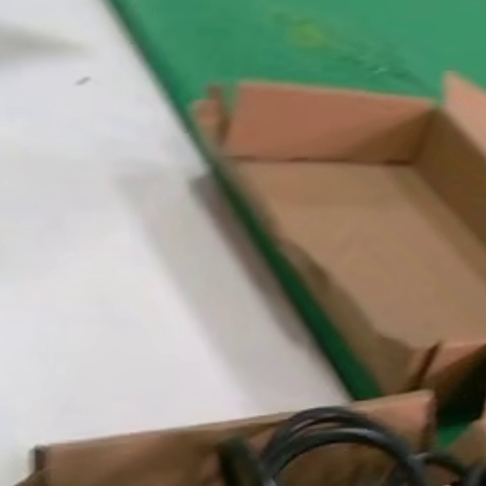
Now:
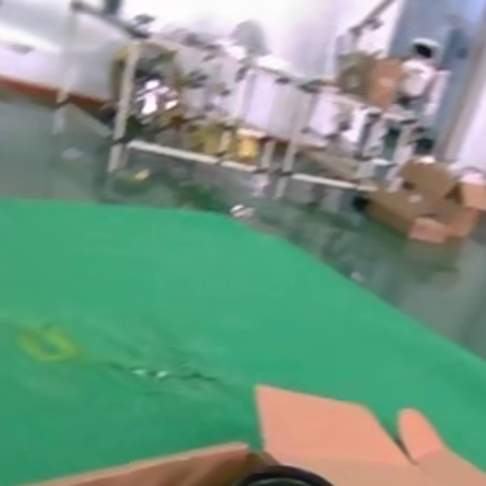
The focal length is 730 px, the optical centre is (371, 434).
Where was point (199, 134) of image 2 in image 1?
out of view
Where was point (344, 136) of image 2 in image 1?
out of view
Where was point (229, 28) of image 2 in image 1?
out of view
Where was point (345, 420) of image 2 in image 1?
out of view
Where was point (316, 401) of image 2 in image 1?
[485, 95]
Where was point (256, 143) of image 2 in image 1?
out of view
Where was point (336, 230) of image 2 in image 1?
out of view
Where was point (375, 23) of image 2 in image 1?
out of view
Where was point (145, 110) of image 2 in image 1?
out of view
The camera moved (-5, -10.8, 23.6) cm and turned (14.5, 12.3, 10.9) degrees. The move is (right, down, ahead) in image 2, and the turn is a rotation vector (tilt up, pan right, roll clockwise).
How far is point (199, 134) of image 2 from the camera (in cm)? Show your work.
Match in image 1: out of view, so can't triangulate
Depth by eye ≈ 430.7 cm
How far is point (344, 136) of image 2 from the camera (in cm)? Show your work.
Match in image 1: out of view, so can't triangulate
Depth by eye ≈ 514.7 cm
